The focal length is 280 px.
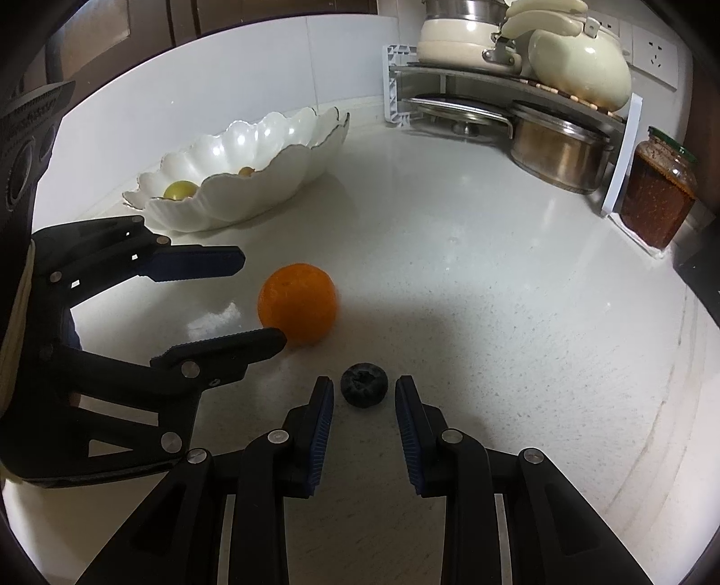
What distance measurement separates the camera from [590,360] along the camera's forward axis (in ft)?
0.427

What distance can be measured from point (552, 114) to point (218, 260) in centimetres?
39.1

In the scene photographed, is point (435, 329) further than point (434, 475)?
Yes

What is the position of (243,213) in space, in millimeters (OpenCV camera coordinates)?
(-107, -85, 220)

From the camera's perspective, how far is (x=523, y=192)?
10.34 inches

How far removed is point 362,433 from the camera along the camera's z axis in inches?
4.80

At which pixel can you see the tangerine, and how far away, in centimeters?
[297,303], 13.6 centimeters

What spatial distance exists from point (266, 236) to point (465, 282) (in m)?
0.169

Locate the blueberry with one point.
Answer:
(364, 384)

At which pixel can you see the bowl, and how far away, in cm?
(252, 189), 19.7 cm

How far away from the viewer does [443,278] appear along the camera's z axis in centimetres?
18.2

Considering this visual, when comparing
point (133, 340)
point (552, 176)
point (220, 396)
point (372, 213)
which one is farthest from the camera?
point (552, 176)

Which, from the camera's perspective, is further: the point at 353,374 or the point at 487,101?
the point at 487,101

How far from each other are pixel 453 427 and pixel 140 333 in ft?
0.759

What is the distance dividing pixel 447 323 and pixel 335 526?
124 mm

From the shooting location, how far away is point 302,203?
0.863 feet

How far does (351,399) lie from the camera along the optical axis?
0.124 m

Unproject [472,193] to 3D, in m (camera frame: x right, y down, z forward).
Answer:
(0.114, -0.122, 0.258)

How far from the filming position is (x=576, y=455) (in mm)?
97

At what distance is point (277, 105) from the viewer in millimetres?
361
